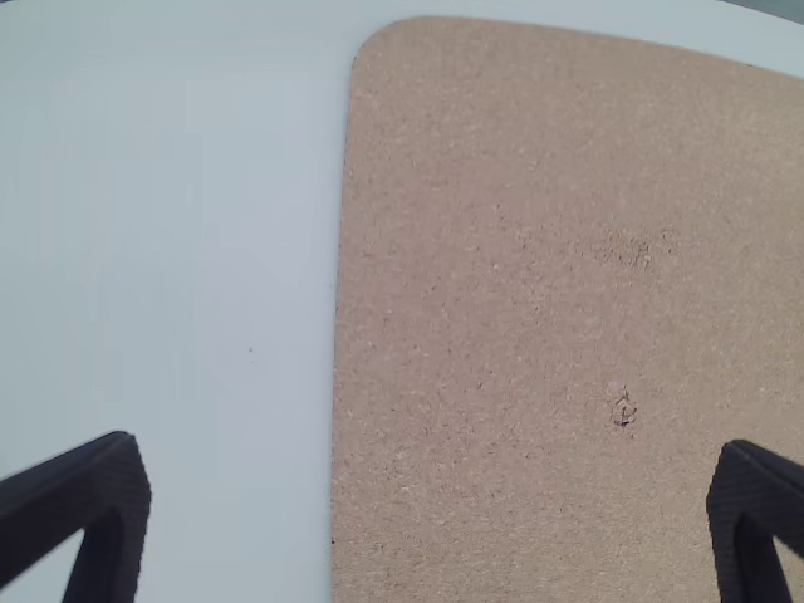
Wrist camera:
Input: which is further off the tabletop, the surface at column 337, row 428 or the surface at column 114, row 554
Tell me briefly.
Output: The one that's higher is the surface at column 114, row 554.
